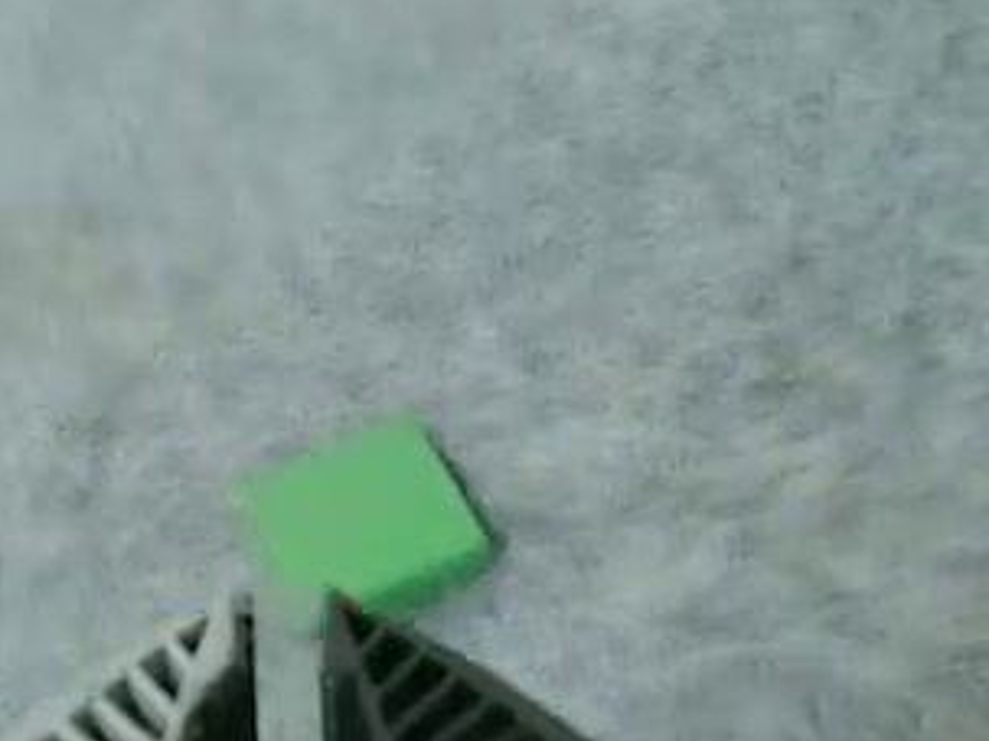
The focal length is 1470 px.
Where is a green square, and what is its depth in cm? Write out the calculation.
Position in the image: (367, 517)
Edge pixels: (262, 570), (457, 488)
Size in pixels = √((457 - 262)² + (570 - 488)²) = 212 px
Actual size ≈ 3.7 cm
Depth = focal length × actual size / size in pixels = 1470 × 3.7 / 212 = 25.7 cm
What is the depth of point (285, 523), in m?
0.258
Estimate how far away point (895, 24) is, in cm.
32.3
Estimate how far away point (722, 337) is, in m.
0.278
